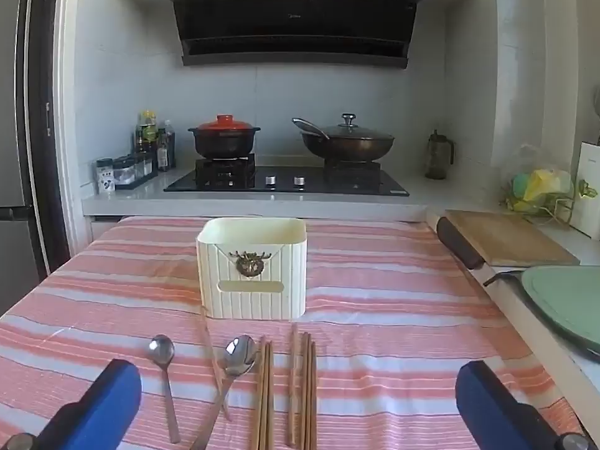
Set the gripper width for the red-lidded pot: how wide is it?
Answer: Roughly 0.7 feet.
If you stretched a string from the red-lidded pot at (x=221, y=139) straight to the stove at (x=211, y=175), how long would it be?
Answer: Roughly 0.4 feet.
